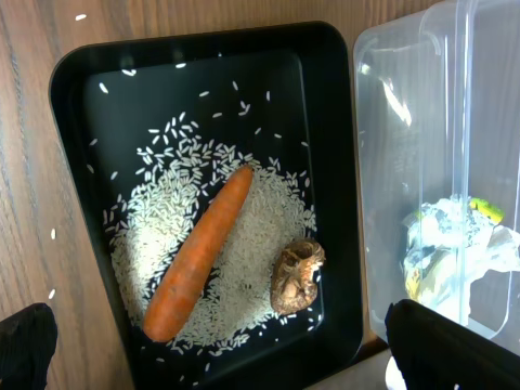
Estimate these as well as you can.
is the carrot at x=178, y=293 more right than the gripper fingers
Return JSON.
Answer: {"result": false}
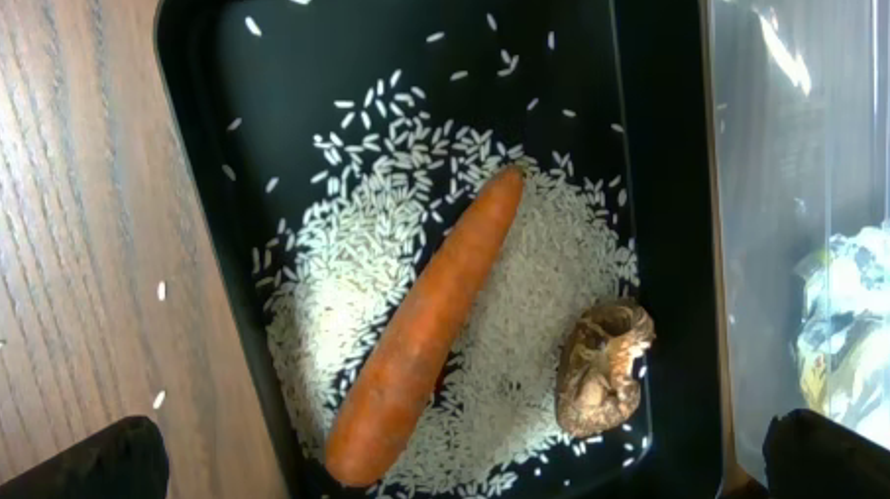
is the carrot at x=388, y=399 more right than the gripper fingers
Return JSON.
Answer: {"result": false}
